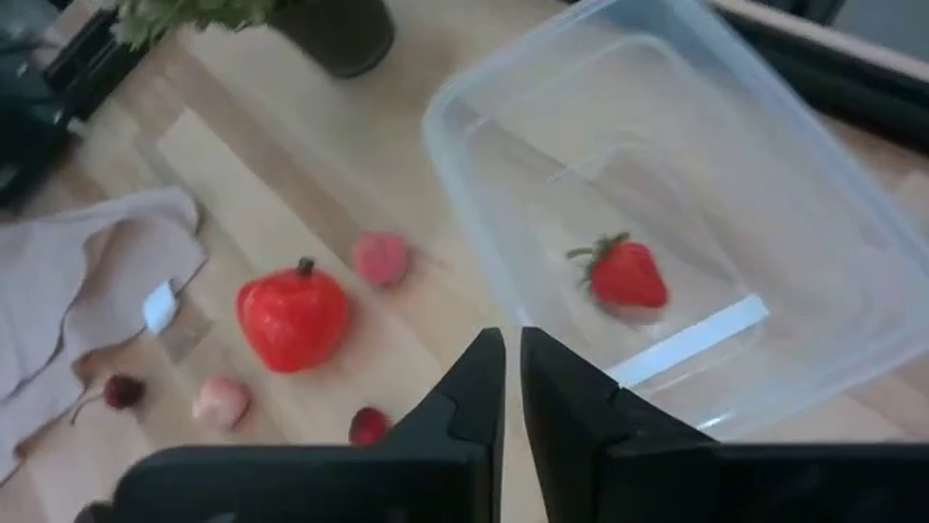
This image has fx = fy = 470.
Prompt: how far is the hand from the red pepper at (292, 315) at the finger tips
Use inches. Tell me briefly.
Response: The red pepper at (292, 315) is 6.7 inches away.

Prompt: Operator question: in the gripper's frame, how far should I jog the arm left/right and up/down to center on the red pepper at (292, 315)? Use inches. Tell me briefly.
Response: Go 4.0 inches to the left and 2.2 inches down.

